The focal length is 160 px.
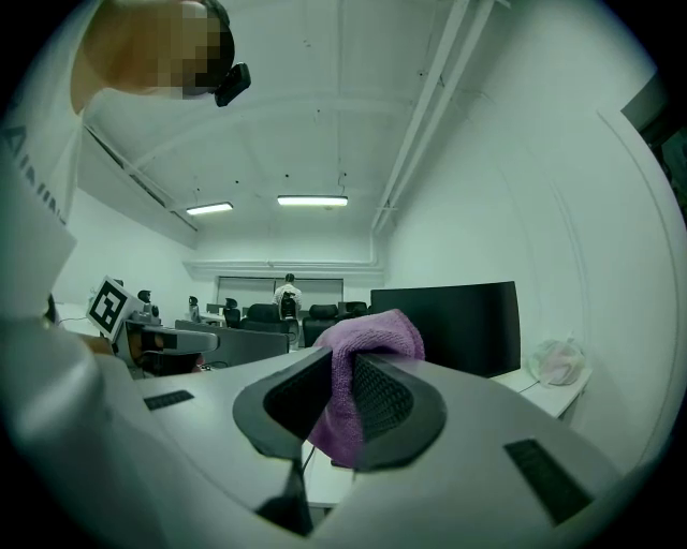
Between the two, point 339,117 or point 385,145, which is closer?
point 339,117

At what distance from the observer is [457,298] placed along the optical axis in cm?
51.1

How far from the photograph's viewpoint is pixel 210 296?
12.717ft

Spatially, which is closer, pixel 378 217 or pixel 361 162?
pixel 361 162

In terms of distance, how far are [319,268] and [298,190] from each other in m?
1.82

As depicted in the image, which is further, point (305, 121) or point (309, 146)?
point (309, 146)

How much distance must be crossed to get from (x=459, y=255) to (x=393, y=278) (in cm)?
206.6

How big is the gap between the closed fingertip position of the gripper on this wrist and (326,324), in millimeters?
1930

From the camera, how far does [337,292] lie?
13.454 feet

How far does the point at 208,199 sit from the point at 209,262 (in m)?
1.55

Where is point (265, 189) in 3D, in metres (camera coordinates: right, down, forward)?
(-1.618, -1.688, 3.053)

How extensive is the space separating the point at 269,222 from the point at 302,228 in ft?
3.12

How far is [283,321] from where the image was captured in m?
1.50

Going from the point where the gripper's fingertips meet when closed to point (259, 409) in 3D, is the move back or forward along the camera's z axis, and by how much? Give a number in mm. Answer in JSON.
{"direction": "back", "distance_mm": 58}

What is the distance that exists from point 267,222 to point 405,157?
12.167 feet

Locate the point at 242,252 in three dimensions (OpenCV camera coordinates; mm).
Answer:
(-2693, -442, 3961)

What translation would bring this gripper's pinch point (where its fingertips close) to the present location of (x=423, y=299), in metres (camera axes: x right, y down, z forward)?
(0.294, 0.056, 0.427)

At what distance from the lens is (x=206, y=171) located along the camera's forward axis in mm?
2338

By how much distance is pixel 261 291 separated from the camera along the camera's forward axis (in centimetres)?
411.7

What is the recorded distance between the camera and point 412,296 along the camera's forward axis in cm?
54.4

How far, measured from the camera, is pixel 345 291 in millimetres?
4020

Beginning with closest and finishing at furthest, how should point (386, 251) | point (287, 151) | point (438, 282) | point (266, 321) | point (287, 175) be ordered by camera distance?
1. point (266, 321)
2. point (438, 282)
3. point (287, 151)
4. point (287, 175)
5. point (386, 251)

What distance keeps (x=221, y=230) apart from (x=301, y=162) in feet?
10.97

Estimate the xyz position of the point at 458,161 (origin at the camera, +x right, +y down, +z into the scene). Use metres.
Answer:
(1.206, -1.114, 1.283)

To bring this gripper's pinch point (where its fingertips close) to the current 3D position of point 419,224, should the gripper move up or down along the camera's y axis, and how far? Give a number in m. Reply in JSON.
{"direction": "up", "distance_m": 0.743}

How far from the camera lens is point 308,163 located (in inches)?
98.74

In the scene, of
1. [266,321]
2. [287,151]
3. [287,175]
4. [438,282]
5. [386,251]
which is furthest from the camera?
[386,251]
